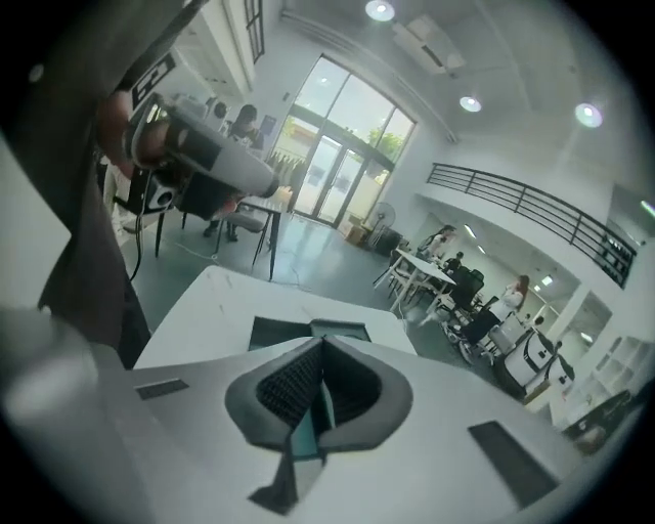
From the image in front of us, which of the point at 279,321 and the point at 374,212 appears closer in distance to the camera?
the point at 279,321

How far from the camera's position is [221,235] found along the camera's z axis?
193.4 centimetres

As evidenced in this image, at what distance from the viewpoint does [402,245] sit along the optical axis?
5.595 metres

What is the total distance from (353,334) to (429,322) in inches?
103.18

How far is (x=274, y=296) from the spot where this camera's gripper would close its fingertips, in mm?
359

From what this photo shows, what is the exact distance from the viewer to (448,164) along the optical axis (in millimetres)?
3764

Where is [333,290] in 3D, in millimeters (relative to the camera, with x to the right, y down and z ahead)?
(103, 401, 1989)

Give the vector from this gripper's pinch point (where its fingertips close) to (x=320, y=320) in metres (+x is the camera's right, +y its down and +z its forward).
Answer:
(-0.002, 0.078, 0.210)

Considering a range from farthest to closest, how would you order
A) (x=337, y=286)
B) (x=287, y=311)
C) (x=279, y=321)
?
(x=337, y=286) > (x=287, y=311) > (x=279, y=321)

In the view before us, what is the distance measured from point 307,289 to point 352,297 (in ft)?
2.086

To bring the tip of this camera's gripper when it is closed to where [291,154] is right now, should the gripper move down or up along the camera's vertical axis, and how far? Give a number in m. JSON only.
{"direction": "up", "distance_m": 2.753}

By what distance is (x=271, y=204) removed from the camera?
1402 millimetres

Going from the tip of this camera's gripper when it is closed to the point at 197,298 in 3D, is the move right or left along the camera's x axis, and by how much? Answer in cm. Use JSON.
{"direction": "left", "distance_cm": 30.3}

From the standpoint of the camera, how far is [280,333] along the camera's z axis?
307 millimetres

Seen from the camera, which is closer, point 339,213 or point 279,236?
point 279,236

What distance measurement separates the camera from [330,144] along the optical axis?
3619 mm

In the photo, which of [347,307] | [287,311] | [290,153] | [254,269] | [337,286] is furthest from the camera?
[290,153]

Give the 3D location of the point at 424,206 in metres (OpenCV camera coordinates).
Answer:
(3.680, -1.979, 5.028)

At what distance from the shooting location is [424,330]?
1932 millimetres

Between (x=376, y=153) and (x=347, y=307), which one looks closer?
(x=347, y=307)

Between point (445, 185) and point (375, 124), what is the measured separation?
2.837 metres

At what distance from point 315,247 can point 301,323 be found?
2.715 metres

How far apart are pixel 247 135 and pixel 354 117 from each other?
363.6cm

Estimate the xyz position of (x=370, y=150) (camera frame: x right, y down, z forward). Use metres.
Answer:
(1.317, -3.122, 3.833)

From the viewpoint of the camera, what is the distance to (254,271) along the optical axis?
64.93 inches

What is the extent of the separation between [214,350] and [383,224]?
15.679 ft

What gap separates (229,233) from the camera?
6.521 ft
